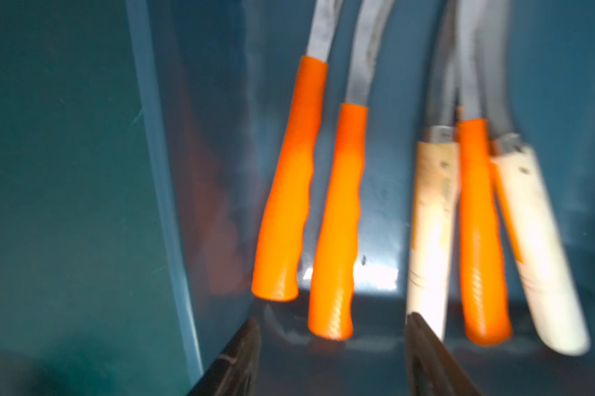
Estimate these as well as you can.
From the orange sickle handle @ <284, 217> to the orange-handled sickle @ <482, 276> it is 5.3 inches.
